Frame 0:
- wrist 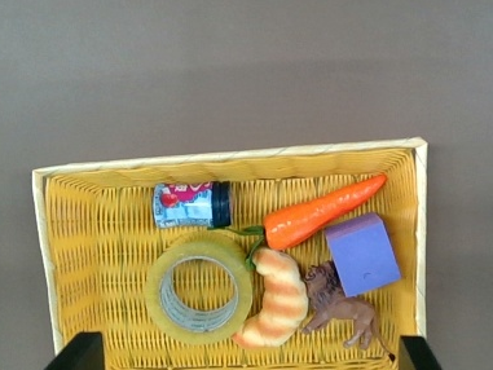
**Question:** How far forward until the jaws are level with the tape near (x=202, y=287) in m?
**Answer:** roughly 0.396m

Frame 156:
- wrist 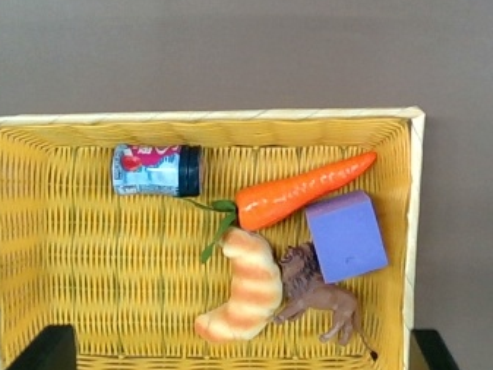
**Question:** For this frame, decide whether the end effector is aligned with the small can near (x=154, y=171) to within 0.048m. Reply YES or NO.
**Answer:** NO

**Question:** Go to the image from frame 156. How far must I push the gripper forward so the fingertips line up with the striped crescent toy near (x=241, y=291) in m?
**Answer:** roughly 0.361m

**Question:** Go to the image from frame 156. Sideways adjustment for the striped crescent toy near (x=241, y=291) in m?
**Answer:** 0.027m left

